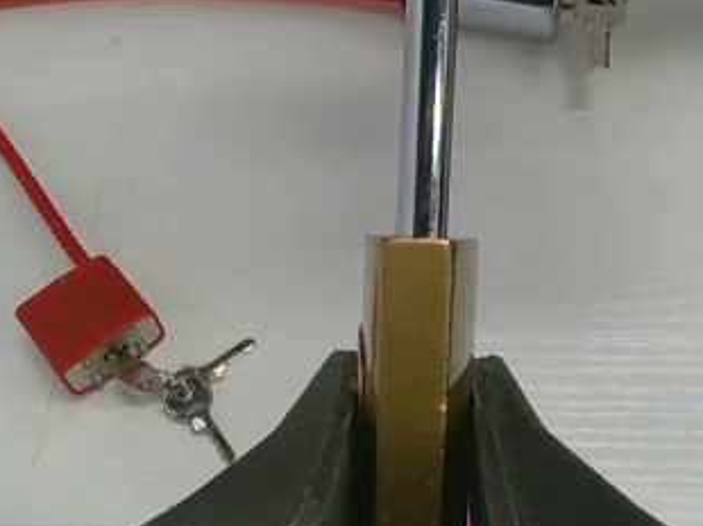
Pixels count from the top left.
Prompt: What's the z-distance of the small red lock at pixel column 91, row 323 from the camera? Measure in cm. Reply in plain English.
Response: The small red lock at pixel column 91, row 323 lies at roughly 26.5 cm from the camera.

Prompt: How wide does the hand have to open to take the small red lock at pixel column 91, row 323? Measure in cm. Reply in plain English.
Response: The true width of the small red lock at pixel column 91, row 323 is 3.1 cm.

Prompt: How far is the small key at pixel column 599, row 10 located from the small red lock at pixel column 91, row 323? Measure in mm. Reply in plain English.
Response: The small key at pixel column 599, row 10 and the small red lock at pixel column 91, row 323 are 204 mm apart.

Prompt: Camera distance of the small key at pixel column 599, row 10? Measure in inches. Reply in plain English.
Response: From the viewpoint of this photo, the small key at pixel column 599, row 10 is 12.6 in away.

